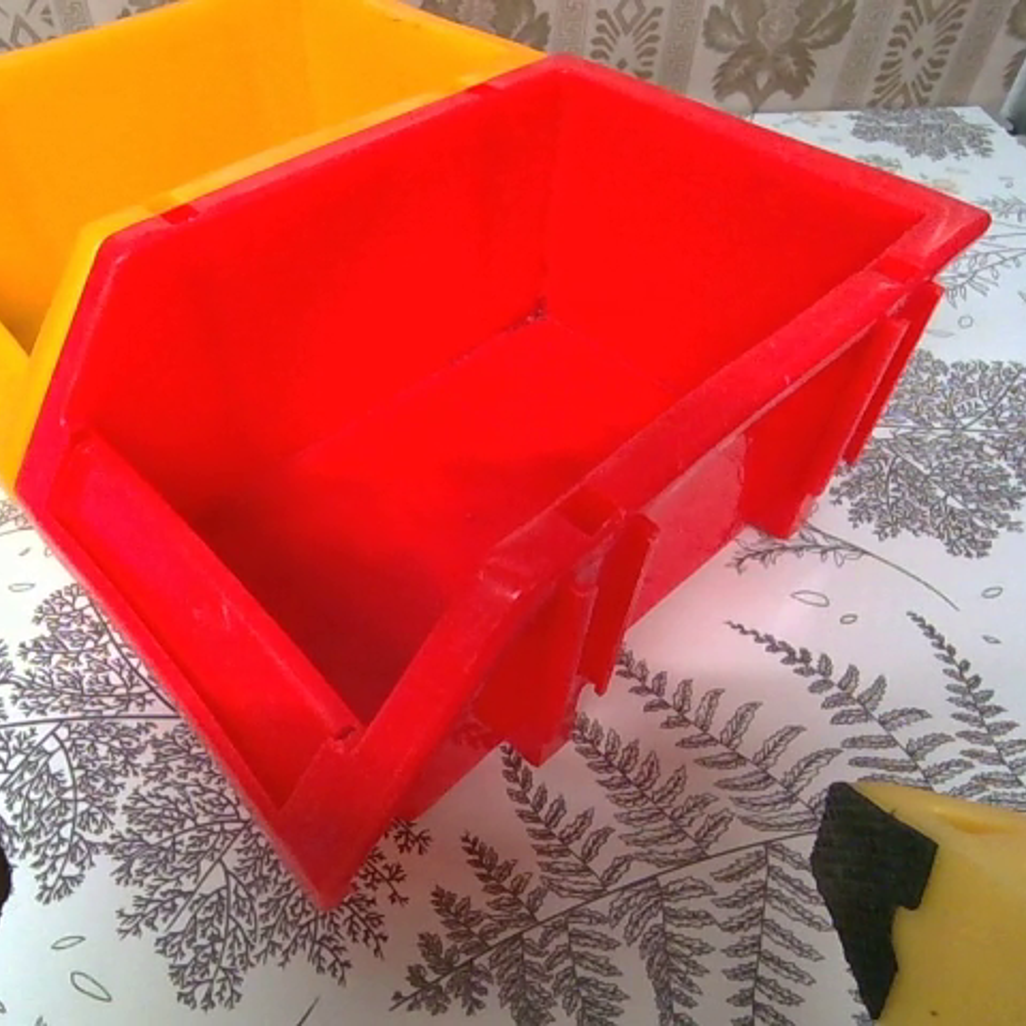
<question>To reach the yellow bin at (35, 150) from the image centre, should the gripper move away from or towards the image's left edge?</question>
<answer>towards</answer>
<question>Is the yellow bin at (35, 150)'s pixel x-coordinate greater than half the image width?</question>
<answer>no</answer>
